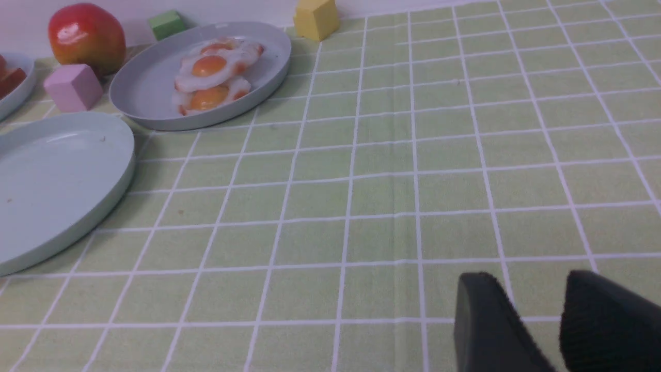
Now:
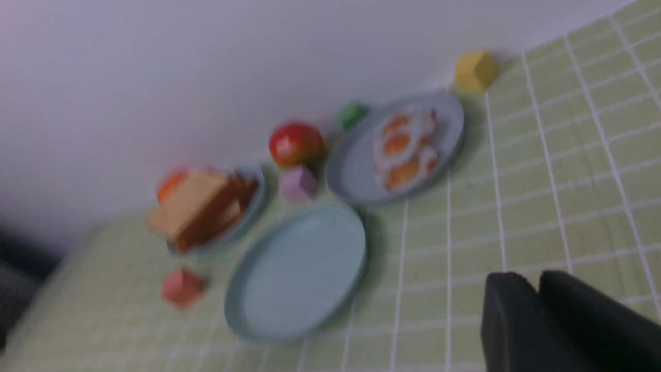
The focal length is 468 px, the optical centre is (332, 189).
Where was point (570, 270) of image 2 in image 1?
[344, 227]
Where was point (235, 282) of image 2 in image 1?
out of view
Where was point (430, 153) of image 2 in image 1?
[243, 84]
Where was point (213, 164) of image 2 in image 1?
out of view
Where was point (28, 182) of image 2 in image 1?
out of view
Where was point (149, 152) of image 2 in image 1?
out of view
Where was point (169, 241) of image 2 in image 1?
out of view
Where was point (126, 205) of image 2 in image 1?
out of view
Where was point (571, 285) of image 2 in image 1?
on the gripper
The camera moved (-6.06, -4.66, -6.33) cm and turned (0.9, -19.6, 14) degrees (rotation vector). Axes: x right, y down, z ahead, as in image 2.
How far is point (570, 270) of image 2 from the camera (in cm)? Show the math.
In image 1: (344, 227)
Lens distortion: small
Corrected for the turn = (344, 227) rotated by (-0.9, 19.6, -14) degrees = (522, 213)
Disparity in y = 213 - 270 = -57 px
Pixels from centre = 213 - 189 = 24 px
Depth = (focal length * move down - pixels from centre * move ahead) / disparity = (468 * (-4.66) - 24 * (-6.33)) / (-57) = (-2180.88 - (-151.92)) / (-57) = -2028.96 / (-57) = 35.6 cm
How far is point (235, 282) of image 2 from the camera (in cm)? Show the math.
In image 1: out of view, so can't triangulate
Estimated depth ~ 55.5 cm
